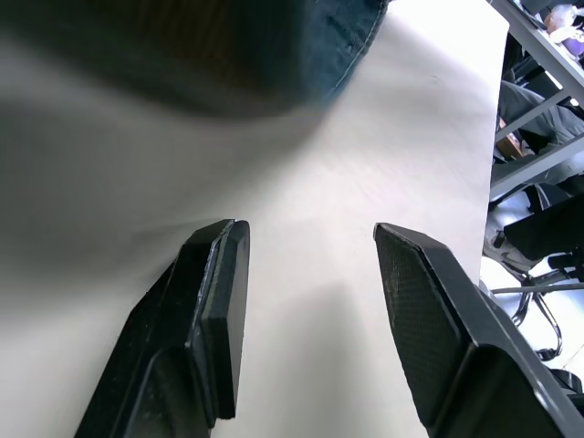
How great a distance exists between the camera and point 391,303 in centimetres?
8.8

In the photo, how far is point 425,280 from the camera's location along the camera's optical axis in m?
0.07

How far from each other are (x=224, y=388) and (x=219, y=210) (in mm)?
53

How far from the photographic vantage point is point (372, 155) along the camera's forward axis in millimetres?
160

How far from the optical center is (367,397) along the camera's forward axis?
3.84 inches

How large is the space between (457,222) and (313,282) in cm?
9.5

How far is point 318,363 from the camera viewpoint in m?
0.10

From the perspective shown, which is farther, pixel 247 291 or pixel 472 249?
pixel 472 249

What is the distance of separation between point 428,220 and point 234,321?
0.12m

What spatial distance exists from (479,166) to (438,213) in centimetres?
7.3

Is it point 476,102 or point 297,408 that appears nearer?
point 297,408

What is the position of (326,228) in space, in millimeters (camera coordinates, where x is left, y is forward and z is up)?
(-13, 123, -4)

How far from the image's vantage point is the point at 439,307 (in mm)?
62

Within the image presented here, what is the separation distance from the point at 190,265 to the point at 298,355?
0.04 m

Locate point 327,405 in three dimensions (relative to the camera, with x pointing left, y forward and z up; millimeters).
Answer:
(-10, 91, -48)

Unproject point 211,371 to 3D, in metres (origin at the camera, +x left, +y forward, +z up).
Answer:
(0.014, 0.062, -0.027)

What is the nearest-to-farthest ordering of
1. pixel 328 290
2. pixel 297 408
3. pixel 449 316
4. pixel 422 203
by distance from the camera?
pixel 449 316 → pixel 297 408 → pixel 328 290 → pixel 422 203

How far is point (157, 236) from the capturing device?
0.09 meters

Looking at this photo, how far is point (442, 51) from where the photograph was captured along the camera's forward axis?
0.921 ft

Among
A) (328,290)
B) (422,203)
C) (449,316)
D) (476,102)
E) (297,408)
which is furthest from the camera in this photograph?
(476,102)

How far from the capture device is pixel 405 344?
77 mm

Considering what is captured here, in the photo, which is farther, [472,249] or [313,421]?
[472,249]

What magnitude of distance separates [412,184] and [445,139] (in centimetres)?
6.3
